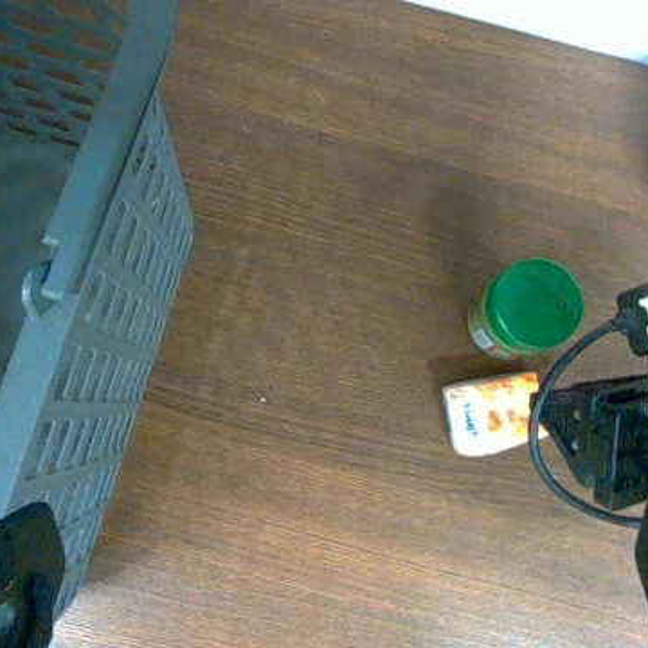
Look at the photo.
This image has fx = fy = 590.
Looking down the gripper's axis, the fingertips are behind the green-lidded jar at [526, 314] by 0.31 meters.
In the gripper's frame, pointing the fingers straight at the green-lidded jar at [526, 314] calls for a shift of 0.12 meters to the right and 0.11 meters down.
